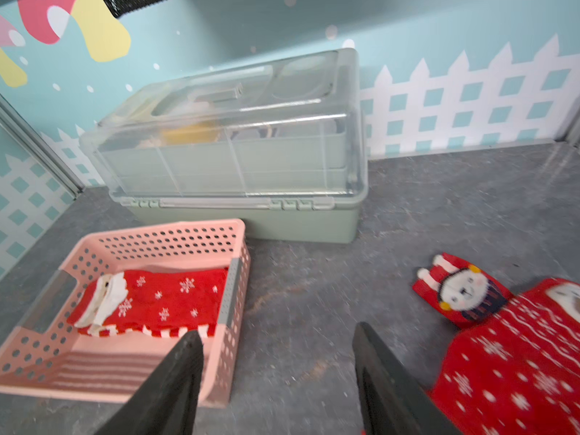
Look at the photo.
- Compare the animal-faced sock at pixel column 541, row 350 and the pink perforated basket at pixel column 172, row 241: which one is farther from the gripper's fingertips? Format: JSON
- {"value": "pink perforated basket"}
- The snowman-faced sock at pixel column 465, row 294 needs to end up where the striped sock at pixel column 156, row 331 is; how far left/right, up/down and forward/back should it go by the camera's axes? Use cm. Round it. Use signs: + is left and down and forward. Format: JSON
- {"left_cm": 40, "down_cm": 7, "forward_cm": 6}
